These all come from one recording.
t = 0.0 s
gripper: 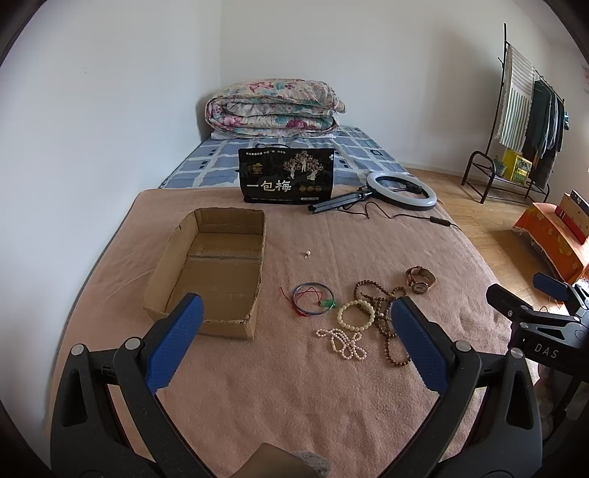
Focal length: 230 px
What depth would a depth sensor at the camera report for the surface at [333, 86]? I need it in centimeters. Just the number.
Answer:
139.2
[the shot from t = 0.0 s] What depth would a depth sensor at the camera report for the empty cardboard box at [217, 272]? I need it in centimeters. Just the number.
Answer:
39.8
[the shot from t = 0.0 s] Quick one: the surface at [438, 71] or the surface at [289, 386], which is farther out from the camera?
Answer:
surface at [438, 71]
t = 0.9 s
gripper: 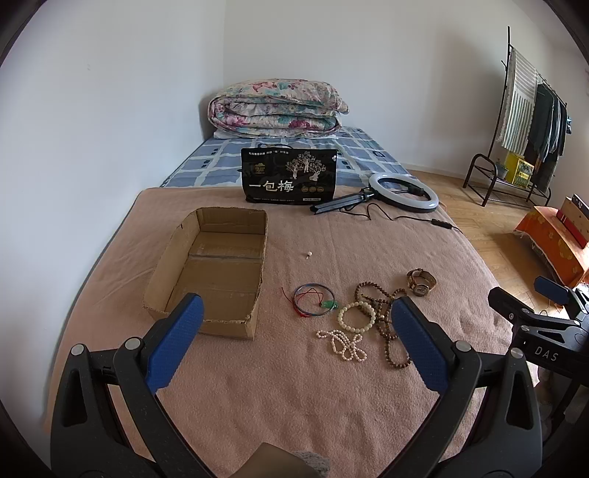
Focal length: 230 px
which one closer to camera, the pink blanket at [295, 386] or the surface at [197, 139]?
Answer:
pink blanket at [295, 386]
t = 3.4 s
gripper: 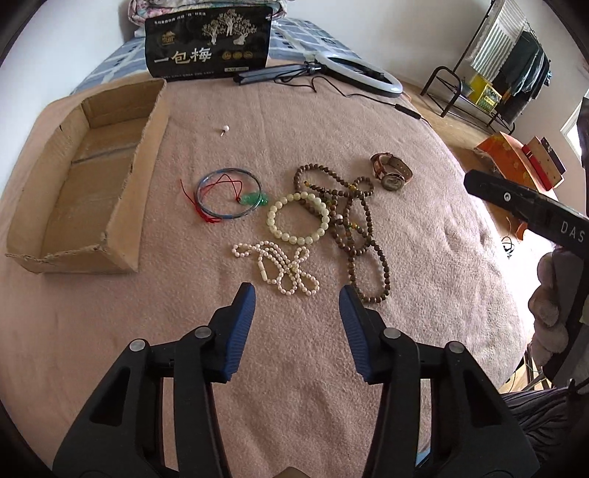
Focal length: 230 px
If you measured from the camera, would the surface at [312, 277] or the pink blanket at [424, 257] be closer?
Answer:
surface at [312, 277]
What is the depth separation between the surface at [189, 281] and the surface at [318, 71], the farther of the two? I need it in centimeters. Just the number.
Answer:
25.2
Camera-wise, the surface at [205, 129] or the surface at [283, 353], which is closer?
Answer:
surface at [283, 353]
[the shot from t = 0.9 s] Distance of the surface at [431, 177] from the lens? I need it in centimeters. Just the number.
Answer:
175.1
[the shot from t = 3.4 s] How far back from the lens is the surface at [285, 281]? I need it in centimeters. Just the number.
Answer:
19.9
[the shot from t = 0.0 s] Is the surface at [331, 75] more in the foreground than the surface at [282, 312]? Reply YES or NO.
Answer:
NO
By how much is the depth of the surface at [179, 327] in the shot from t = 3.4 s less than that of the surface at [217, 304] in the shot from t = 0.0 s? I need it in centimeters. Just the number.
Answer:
18.5
